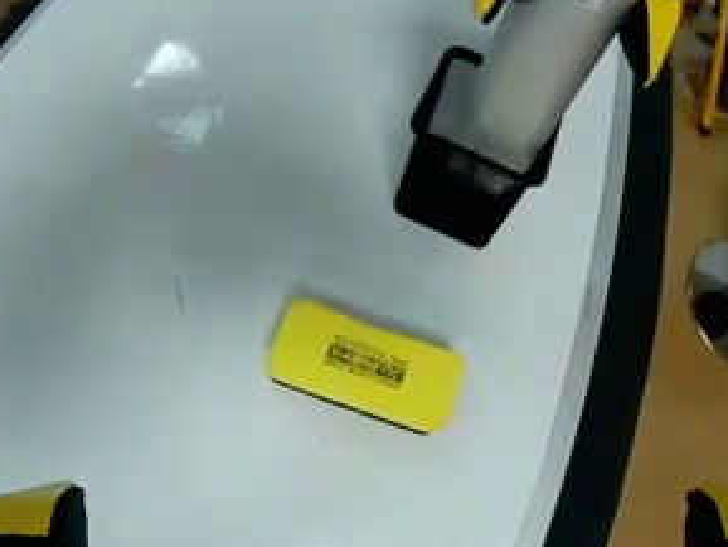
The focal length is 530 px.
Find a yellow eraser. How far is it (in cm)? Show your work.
Location: (336, 356)
Edges: (275, 335), (455, 399)
Apparent span = sqrt((455 - 275)^2 + (399 - 335)^2) = 191 px
Actual span ≈ 11.0 cm
Depth = focal length * actual span / apparent span = 530 * 11.0 / 191 = 30.5 cm
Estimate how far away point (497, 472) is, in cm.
31.1
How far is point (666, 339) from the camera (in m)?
1.234
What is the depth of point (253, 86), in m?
0.400
